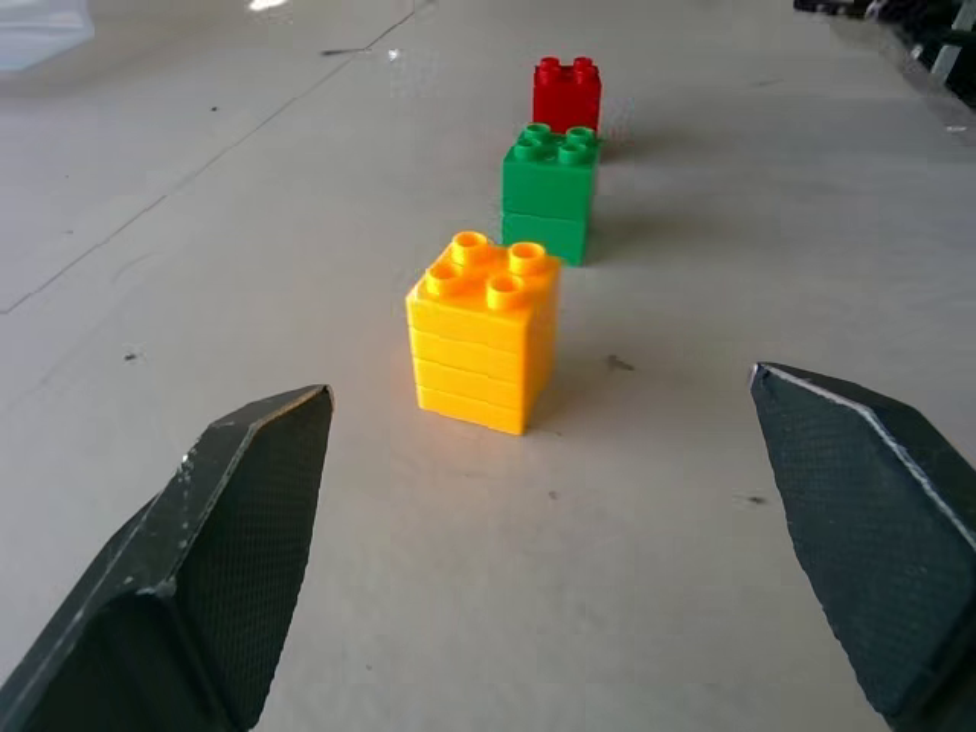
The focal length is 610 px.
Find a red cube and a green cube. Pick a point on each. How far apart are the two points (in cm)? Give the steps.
Red cube: pixel (568, 90), depth ≈ 26.8 cm
Green cube: pixel (546, 168), depth ≈ 20.4 cm
Gap across the image ≈ 5.8 cm
Depth gap = 26.8 − 20.4 = 6.4 cm
Straight-line distance = √(gap across the image² + depth gap²) = √(5.8² + 6.4²) = 8.6 cm
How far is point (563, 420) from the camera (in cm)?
15.6
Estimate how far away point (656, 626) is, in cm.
11.4
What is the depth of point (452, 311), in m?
0.140
